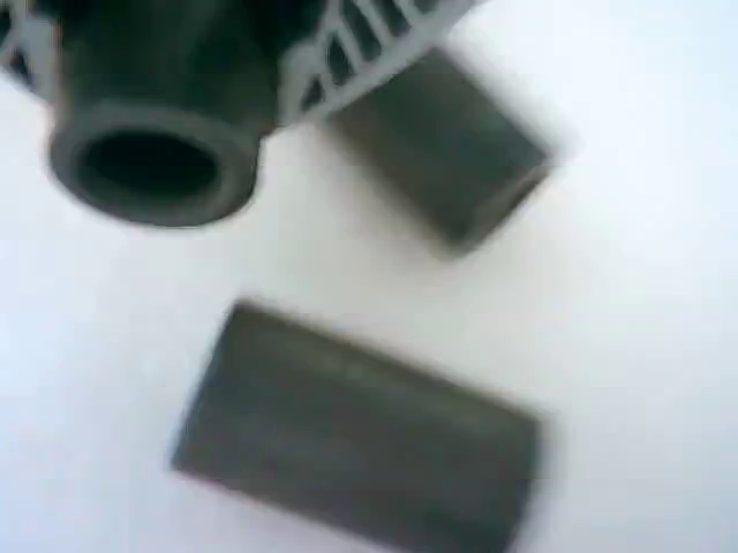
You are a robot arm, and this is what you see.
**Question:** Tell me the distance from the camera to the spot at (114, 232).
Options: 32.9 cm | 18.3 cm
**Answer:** 18.3 cm

